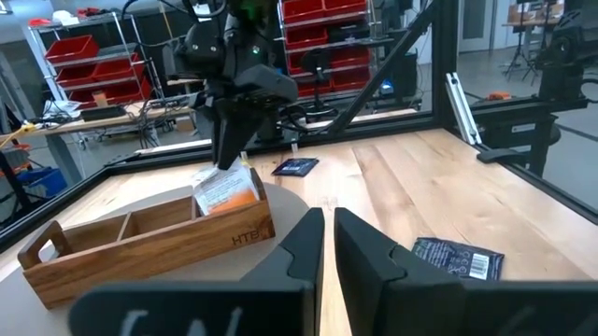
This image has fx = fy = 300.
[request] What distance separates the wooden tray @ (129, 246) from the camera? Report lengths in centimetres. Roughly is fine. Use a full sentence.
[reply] The depth of the wooden tray is 31 cm.
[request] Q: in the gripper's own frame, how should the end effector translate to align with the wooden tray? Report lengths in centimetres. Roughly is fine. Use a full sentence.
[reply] Depth aside, aligning with the wooden tray needs a move of 19 cm to the left and 12 cm down.
